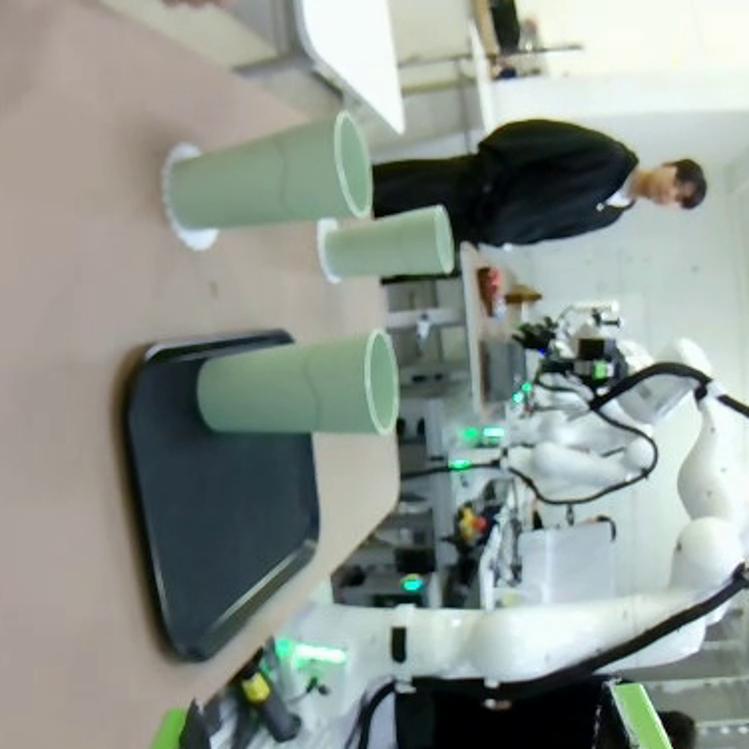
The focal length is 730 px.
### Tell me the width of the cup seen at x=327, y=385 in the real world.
7.1 centimeters

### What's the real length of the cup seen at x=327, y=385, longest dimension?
17.5 centimeters

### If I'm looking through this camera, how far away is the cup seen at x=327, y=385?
57.1 centimeters

